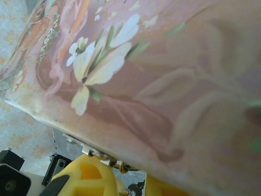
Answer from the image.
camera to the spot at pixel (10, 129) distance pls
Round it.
about 0.56 meters
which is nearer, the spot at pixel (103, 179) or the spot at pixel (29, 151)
the spot at pixel (103, 179)
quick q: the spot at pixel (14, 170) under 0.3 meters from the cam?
yes
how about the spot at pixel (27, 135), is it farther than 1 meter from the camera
no
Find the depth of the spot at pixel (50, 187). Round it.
about 0.06 meters
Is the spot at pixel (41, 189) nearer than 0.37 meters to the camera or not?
yes
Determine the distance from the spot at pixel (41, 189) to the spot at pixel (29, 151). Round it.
about 0.54 meters
